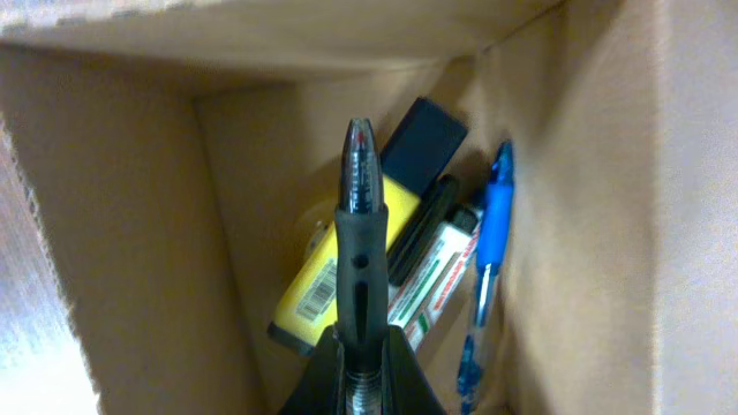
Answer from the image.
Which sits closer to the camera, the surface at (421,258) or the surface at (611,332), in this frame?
I'd say the surface at (611,332).
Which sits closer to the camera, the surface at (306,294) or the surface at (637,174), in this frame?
I'd say the surface at (637,174).
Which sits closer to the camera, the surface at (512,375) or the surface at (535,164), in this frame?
I'd say the surface at (535,164).
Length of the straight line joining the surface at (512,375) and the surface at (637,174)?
Roughly 14.2 cm.
